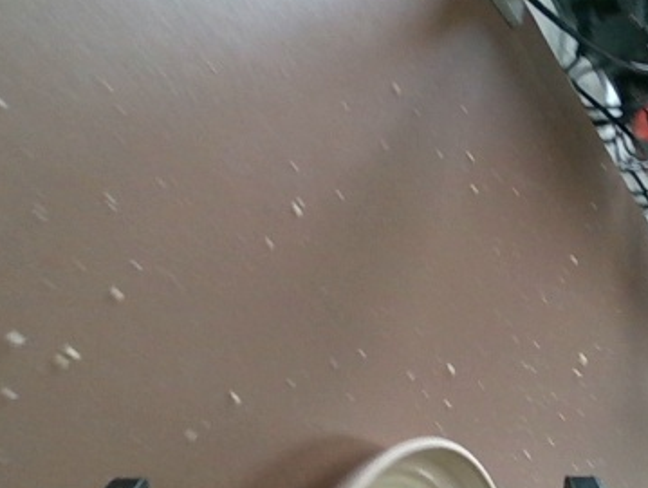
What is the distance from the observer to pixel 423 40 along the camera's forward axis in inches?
14.27

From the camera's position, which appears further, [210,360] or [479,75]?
[479,75]

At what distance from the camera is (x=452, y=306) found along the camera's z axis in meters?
0.364

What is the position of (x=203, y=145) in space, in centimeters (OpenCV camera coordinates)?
(-3.9, -3.3, 23.7)

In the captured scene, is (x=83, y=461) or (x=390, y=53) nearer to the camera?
(x=83, y=461)

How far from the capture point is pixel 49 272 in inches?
7.58

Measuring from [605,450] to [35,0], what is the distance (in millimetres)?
528

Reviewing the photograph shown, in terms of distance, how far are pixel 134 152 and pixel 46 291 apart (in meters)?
0.049

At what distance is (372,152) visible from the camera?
0.317 metres

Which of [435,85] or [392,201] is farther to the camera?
[435,85]

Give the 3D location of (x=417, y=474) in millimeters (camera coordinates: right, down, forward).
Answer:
(40, 97, 295)

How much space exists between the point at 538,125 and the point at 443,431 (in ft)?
0.814

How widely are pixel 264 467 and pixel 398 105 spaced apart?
179 millimetres

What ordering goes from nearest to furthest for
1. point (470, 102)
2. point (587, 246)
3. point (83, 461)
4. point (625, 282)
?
point (83, 461) → point (470, 102) → point (587, 246) → point (625, 282)

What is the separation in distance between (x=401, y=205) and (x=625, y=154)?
18.04 inches

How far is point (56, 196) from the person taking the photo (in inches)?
7.69

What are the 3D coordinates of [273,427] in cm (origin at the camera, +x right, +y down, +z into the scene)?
(-1.7, 6.5, 25.3)

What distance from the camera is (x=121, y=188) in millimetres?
212

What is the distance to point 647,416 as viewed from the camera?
671 millimetres

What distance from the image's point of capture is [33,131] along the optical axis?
0.192m

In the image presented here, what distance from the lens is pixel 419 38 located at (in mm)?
359

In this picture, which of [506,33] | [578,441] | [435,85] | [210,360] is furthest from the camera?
[578,441]

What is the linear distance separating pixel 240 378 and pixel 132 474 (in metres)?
0.049
